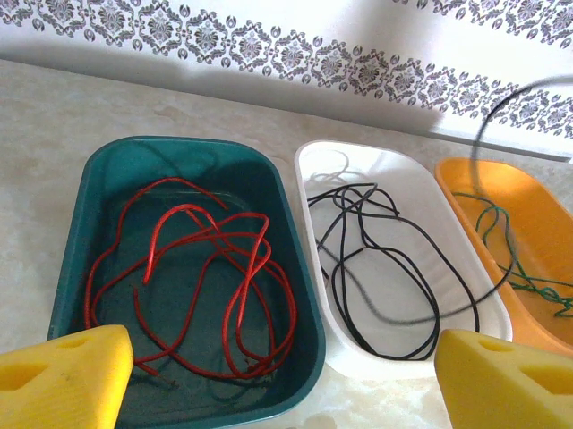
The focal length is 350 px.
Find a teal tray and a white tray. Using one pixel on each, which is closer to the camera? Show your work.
Teal tray: at (98, 179), depth: about 29.3 cm
White tray: at (403, 170), depth: about 40.6 cm
Depths: 29.3 < 40.6
Closer: teal tray
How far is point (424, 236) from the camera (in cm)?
37.7
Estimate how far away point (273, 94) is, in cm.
53.7
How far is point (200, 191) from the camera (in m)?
0.364
